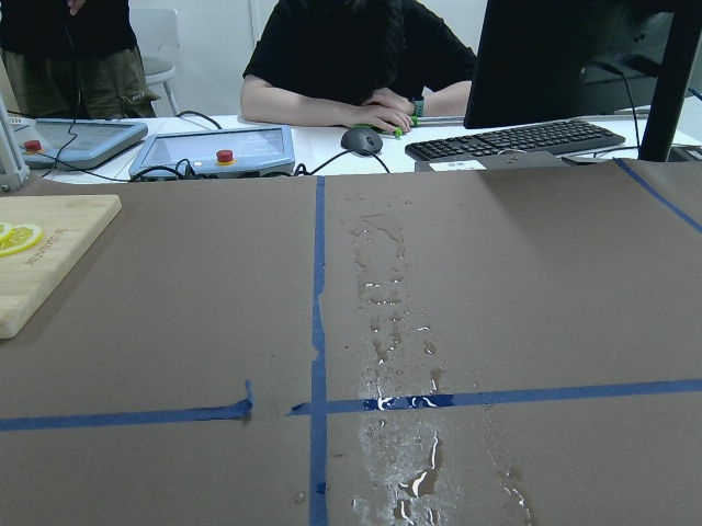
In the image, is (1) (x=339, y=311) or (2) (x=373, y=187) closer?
(1) (x=339, y=311)

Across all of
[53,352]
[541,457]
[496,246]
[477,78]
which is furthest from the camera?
[477,78]

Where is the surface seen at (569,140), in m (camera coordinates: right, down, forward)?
(0.435, -0.242, 1.015)

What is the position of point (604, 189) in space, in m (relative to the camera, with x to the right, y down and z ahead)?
(0.308, -0.088, 0.619)

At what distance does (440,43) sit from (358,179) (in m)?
0.73

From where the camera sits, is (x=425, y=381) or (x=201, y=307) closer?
(x=425, y=381)

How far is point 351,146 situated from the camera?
1042 mm

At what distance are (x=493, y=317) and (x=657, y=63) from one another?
23.84 inches

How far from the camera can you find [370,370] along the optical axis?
0.36 m

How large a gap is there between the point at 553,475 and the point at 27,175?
665 millimetres

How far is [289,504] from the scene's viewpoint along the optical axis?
0.895 feet

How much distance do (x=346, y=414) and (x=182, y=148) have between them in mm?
811

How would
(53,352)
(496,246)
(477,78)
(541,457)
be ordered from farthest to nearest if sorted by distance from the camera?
1. (477,78)
2. (496,246)
3. (53,352)
4. (541,457)

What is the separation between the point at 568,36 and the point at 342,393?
0.60 meters

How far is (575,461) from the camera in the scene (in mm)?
293

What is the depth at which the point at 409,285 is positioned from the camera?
17.66 inches

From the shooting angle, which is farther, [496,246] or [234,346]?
[496,246]

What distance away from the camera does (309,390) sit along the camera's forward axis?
1.128 ft

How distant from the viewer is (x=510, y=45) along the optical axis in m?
0.66

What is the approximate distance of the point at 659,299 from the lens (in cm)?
42.5

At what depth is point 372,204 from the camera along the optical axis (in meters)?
0.59

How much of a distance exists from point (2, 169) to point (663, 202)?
2.567ft

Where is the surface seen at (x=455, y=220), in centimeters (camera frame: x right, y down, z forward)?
(11.3, -4.4, 55.5)
